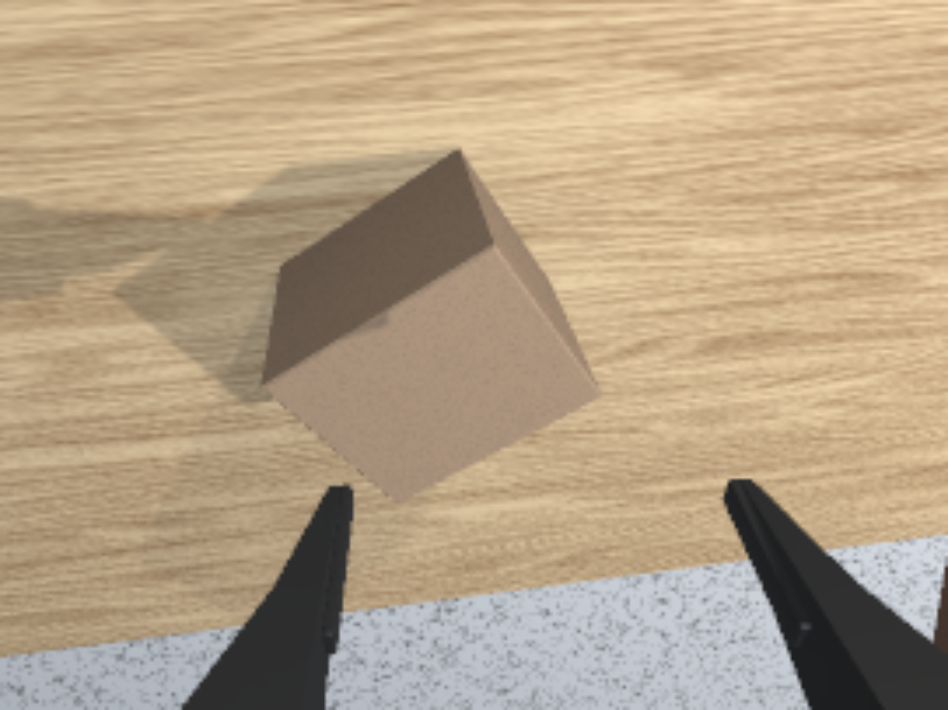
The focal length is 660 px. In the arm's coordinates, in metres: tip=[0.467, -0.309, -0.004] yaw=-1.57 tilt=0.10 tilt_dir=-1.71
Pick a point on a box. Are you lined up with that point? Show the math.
Box: pixel (425, 334)
Spot straight below the gripper: (480, 293)
Gap right in the picture ≈ -0.015 m
Gap up in the picture ≈ -0.011 m
Picture right, in the arm's axes = (cos(yaw), sin(yaw)) = (cos(-1.57), sin(-1.57)) = (0.001, -1.000)
Picture up, in the arm's axes = (-sin(yaw), cos(yaw)) = (1.000, 0.001)
Move = gap right × picture right + gap up × picture up = -0.015 × (0.001, -1.000) + (-0.011) × (1.000, 0.001) = (-0.011, 0.015) m
New position = tip + move = (0.467, -0.309) + (-0.011, 0.015) = (0.456, -0.294) m
Distance to move = √((-0.011)² + 0.015²) = 0.019 m
Lined up (within 0.02 m)? 0.019 < 0.02, so yes
